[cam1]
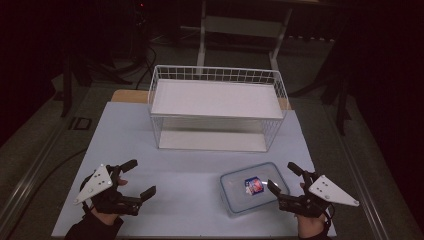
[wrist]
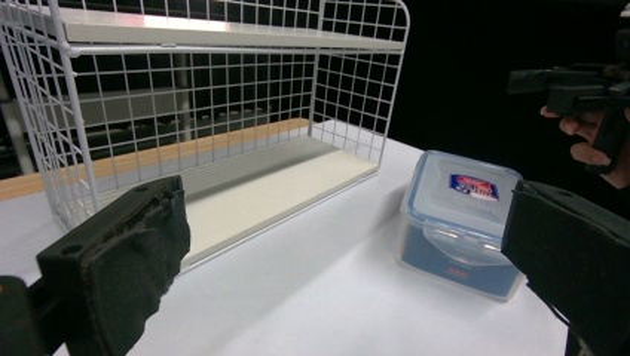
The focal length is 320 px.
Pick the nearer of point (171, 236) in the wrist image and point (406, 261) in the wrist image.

Point (171, 236) in the wrist image.

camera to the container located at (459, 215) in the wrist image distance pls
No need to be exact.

300 mm.

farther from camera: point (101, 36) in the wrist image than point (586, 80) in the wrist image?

No.

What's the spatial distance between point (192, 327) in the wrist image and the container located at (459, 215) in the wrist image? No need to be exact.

247 mm.

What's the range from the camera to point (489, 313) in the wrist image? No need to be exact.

286 mm.

